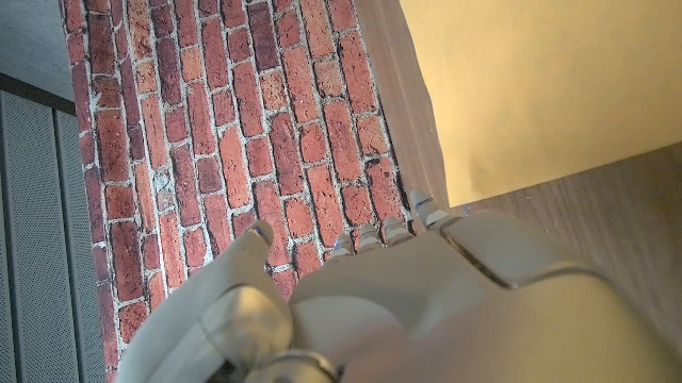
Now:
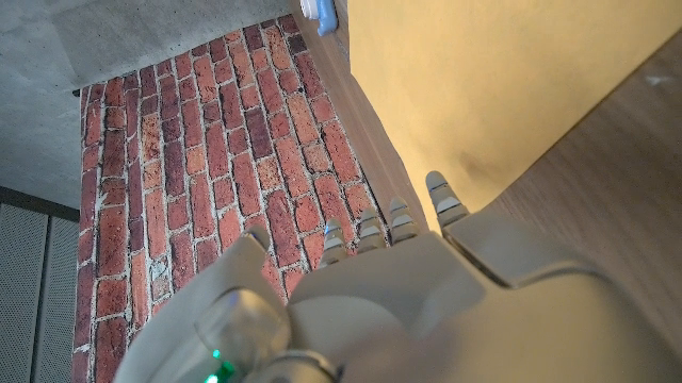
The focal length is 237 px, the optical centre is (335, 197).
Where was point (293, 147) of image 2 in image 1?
[303, 60]
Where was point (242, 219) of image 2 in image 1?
[243, 140]
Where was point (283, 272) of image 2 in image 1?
[285, 201]
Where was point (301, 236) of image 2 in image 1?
[305, 167]
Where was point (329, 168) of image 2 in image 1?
[342, 93]
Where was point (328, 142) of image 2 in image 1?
[345, 58]
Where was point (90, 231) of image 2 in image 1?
[89, 134]
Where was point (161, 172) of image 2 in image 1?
[155, 75]
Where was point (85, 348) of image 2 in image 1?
[102, 244]
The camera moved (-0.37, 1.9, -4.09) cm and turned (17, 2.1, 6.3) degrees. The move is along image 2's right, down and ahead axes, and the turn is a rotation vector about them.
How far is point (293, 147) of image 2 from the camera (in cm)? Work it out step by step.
In image 1: (303, 60)
Lens distortion: small, but non-square pixels can throw off triangulation
Depth by eye ≈ 68.4 cm
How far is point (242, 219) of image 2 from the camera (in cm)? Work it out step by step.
In image 1: (243, 140)
Lens distortion: small
Corrected for the turn = (243, 140) rotated by (-17, -2.1, -6.3) degrees = (233, 222)
Shift in x = 233 − 242 = -9 px, too small to triangulate
Depth by eye ≈ 62.6 cm
